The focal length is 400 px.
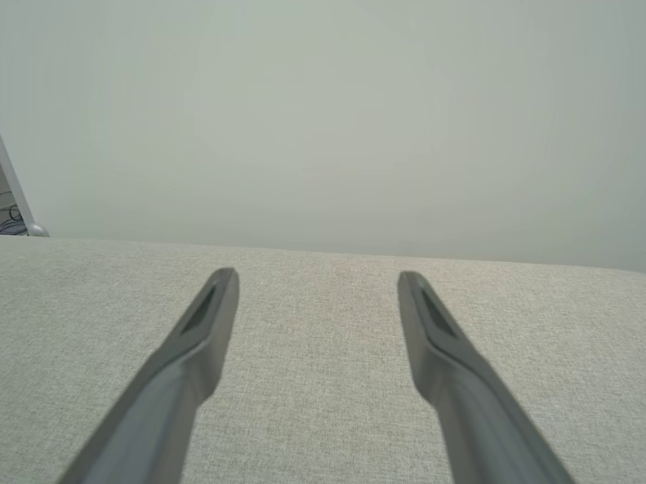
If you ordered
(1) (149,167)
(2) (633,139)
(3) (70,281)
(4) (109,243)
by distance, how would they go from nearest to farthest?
(3) (70,281) < (4) (109,243) < (2) (633,139) < (1) (149,167)

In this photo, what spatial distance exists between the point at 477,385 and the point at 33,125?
85.4cm

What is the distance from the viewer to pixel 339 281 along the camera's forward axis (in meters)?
0.41

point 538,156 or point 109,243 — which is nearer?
point 109,243

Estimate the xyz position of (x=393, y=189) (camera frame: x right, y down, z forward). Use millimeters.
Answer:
(113, -84, 650)

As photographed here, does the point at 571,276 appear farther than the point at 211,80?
No

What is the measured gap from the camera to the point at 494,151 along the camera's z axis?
59.9cm

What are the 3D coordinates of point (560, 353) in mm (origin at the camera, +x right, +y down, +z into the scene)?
(190, 89, 325)

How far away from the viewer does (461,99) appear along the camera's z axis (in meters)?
0.57

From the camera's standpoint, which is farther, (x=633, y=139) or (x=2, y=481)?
(x=633, y=139)

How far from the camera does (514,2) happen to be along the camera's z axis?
50.5cm

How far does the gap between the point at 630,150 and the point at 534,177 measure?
12.8cm

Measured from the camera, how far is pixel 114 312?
0.35m

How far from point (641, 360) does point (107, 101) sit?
0.77 metres

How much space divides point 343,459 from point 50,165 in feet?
2.51

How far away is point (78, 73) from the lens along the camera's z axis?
62.4 centimetres

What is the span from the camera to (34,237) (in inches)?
20.52

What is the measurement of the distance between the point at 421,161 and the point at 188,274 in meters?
0.39

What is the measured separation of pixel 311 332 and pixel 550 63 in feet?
1.58

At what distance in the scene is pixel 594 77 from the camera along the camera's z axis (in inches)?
21.05

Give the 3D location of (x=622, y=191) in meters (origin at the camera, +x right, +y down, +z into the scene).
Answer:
(0.444, -0.075, 0.604)

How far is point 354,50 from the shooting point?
0.56 meters

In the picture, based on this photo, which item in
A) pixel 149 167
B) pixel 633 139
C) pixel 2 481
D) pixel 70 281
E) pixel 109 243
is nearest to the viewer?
pixel 2 481
